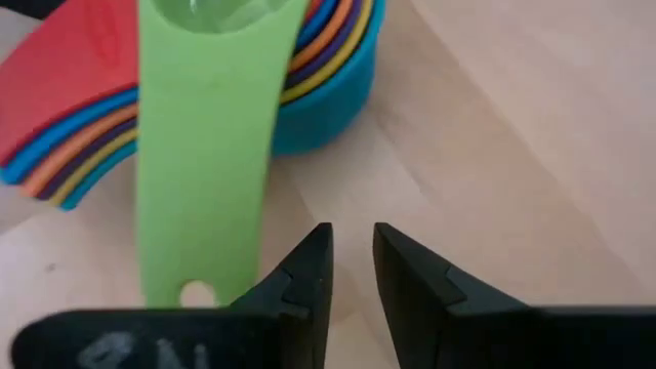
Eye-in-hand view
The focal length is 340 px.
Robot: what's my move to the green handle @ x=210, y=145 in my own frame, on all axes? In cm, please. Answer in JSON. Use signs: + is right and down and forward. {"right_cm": -3.9, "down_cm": -3.6, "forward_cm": -1.6}
